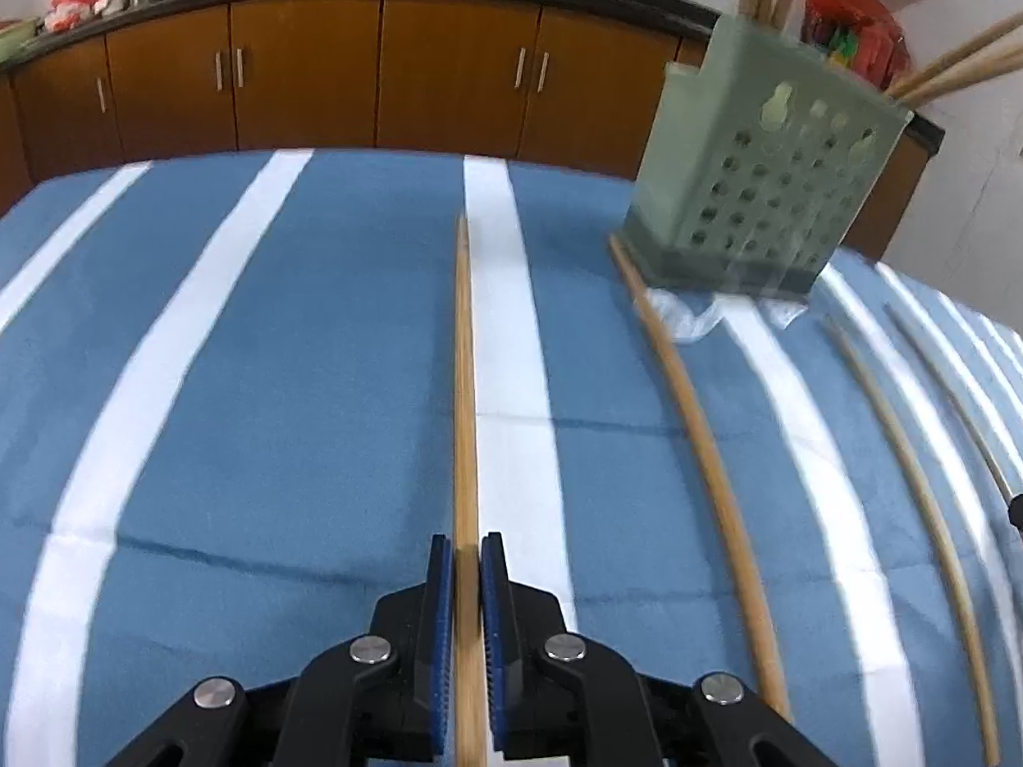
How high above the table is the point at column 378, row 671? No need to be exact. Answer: 45 mm
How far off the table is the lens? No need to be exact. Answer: 129 mm
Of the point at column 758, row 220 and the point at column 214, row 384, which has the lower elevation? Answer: The point at column 214, row 384
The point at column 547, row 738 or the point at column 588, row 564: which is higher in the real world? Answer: The point at column 547, row 738
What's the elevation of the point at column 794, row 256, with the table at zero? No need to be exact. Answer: 31 mm
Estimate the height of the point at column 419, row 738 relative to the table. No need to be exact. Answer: 49 mm
